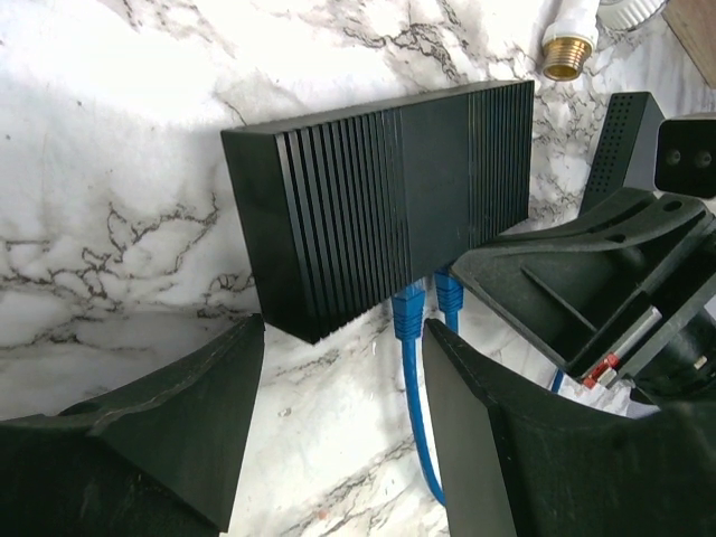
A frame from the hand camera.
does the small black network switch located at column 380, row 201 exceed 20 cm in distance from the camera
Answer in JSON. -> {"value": false}
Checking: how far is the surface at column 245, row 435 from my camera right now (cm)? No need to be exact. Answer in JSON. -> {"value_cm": 12}
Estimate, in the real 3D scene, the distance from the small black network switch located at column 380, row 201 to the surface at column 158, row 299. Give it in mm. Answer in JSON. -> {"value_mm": 75}
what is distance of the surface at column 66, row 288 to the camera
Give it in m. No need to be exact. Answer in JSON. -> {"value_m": 0.11}
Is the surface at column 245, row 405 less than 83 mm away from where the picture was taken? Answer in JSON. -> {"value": false}
